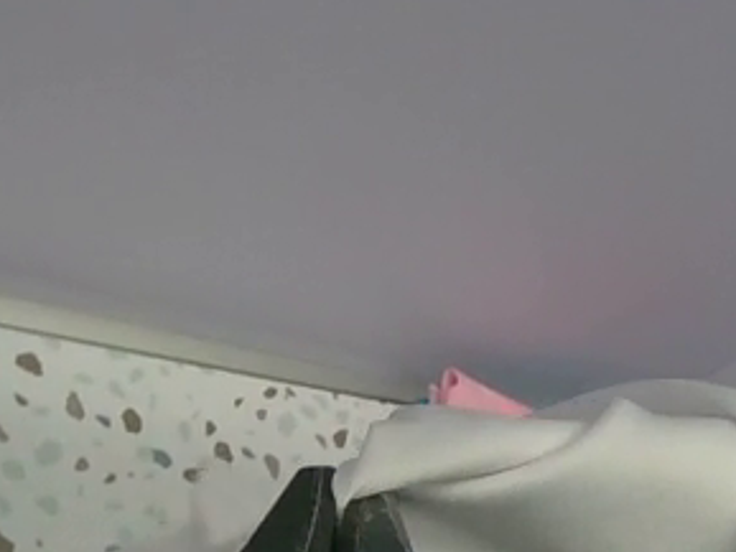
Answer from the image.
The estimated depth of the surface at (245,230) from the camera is 0.67m.
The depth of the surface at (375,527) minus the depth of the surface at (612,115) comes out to -0.52m.
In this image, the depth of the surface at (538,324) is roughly 0.84m.
